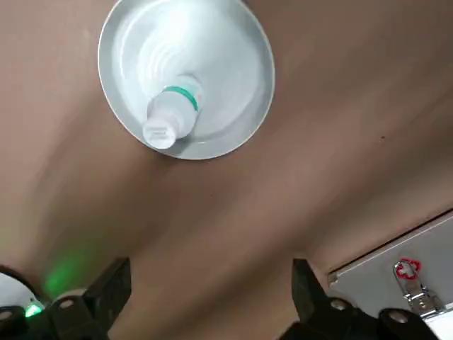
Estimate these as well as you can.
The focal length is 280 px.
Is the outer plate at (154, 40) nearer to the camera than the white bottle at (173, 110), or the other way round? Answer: white bottle
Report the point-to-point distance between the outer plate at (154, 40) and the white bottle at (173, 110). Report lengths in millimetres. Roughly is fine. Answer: 97
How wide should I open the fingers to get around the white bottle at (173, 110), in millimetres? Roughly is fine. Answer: 43
